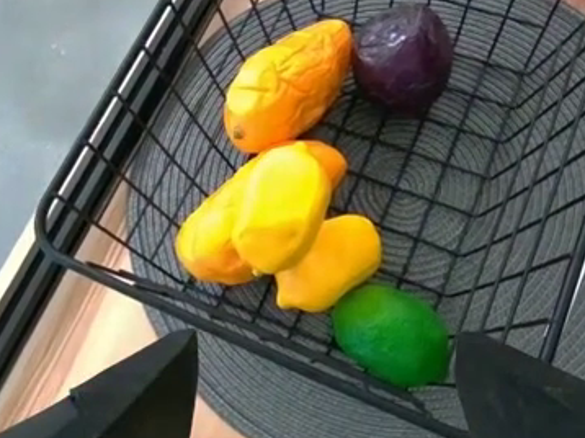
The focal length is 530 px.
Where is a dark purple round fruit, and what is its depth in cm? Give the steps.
Location: (401, 56)
Opposite edges: (403, 4), (403, 113)
Size in pixels = 113 - 4 = 109 px
Physical size ≈ 6.6 cm
Depth = focal length · physical size / size in pixels = 530 · 6.6 / 109 = 32.1 cm
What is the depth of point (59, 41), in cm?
146.4
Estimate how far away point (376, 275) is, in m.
0.34
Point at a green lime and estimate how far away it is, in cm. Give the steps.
Location: (392, 334)
Opposite edges: (377, 379), (406, 292)
Size in pixels = √((406 - 377)² + (379 - 292)²) = 92 px
Physical size ≈ 5.0 cm
Depth = focal length · physical size / size in pixels = 530 · 5.0 / 92 = 28.8 cm
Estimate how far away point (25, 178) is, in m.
1.35
